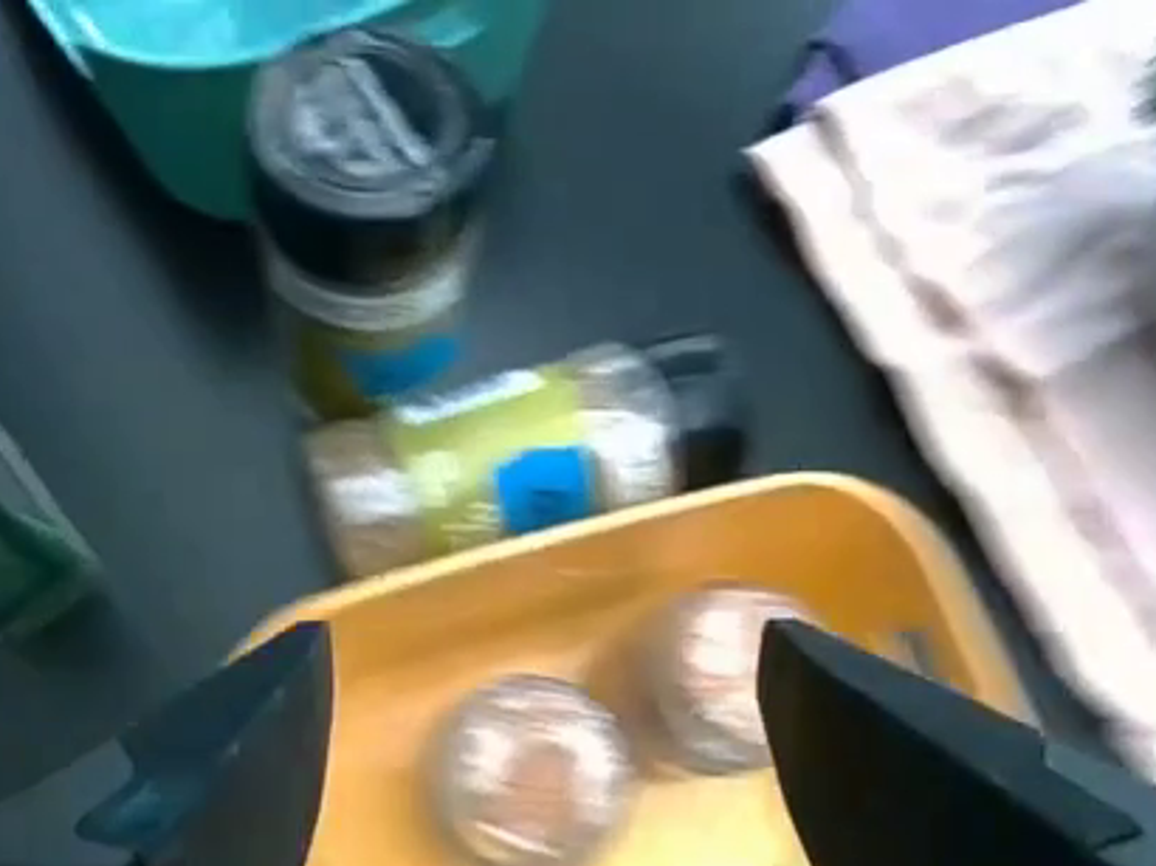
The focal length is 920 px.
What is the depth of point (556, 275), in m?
0.28
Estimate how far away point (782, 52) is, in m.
0.32
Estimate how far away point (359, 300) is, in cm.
18.0
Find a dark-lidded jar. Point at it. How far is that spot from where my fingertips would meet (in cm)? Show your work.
Where the fingertips would meet: at (564, 662), depth: about 10.9 cm
Dark-lidded jar: at (373, 136), depth: about 16.3 cm
Ahead = object depth - fingertip depth = 16.3 - 10.9 = 5.4 cm
Right of the fingertips: about -2.9 cm
Down from the fingertips: about -8.4 cm
Total distance = sqrt(ahead^2 + right^2 + down^2) = sqrt(5.4^2 + (-2.9)^2 + (-8.4)^2) = 10.4 cm
